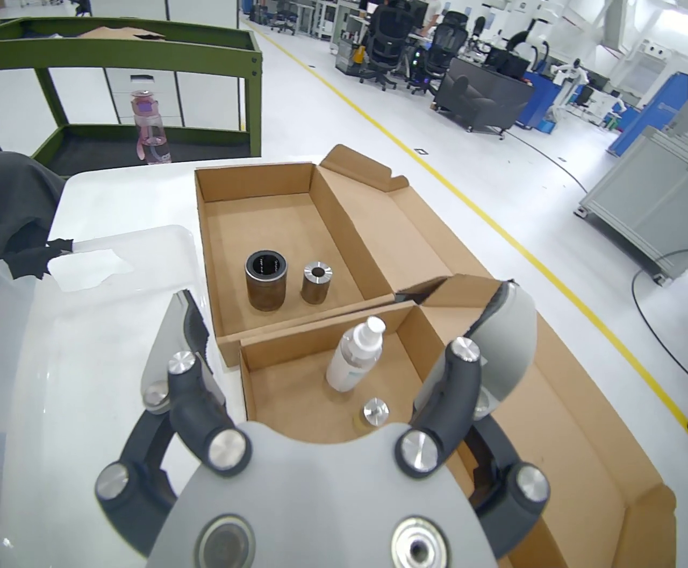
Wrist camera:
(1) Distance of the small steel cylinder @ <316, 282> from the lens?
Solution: 341 millimetres
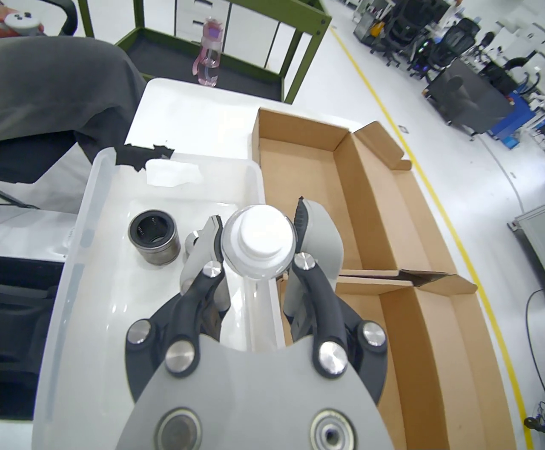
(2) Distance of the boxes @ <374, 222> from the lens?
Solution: 360 millimetres
